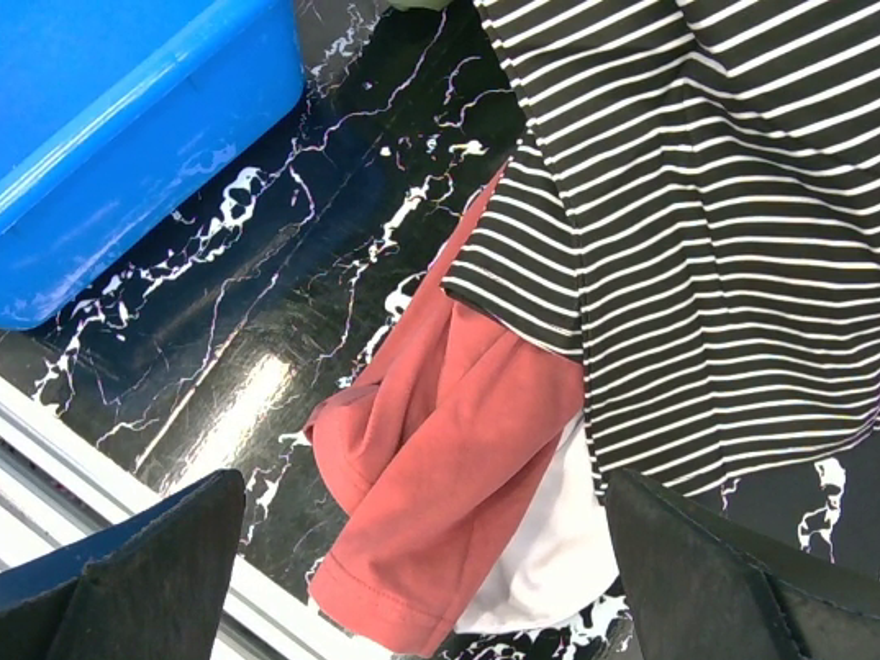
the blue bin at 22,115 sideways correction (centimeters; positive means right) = -27.3
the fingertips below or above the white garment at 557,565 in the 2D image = above
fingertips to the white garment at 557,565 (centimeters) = 22.7
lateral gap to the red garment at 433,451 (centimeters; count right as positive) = +0.3
